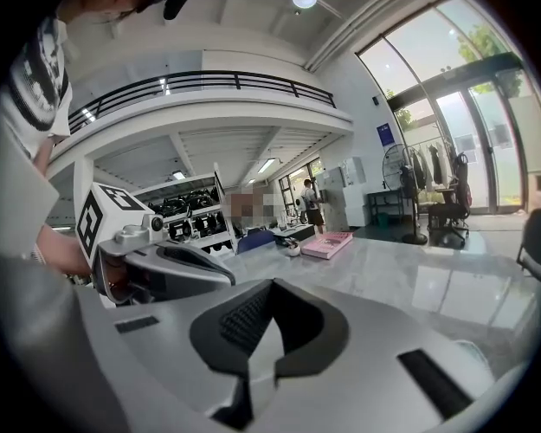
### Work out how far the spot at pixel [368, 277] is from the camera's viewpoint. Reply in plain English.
Along the camera's viewing axis, the spot at pixel [368, 277] is 0.31 m out.

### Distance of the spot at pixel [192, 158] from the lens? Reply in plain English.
The camera sees the spot at pixel [192, 158] at a depth of 2.82 m.

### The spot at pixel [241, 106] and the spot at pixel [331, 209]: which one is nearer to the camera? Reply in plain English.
Of the spot at pixel [241, 106] and the spot at pixel [331, 209], the one in front from the camera's view is the spot at pixel [241, 106].

